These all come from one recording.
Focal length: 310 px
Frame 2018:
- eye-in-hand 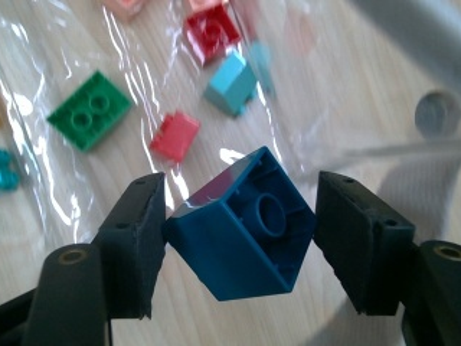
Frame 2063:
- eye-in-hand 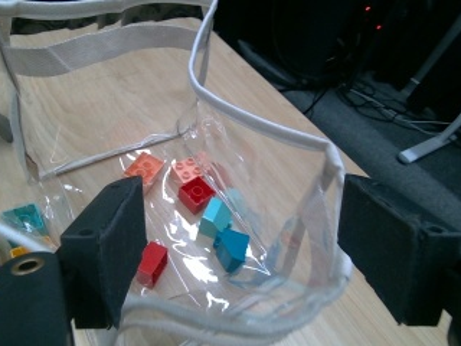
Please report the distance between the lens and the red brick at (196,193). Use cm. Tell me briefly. The camera is separated from the red brick at (196,193) by 37.5 cm.
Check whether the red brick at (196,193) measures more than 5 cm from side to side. No
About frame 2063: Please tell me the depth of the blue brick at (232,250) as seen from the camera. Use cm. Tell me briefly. The blue brick at (232,250) is at a depth of 31.9 cm.
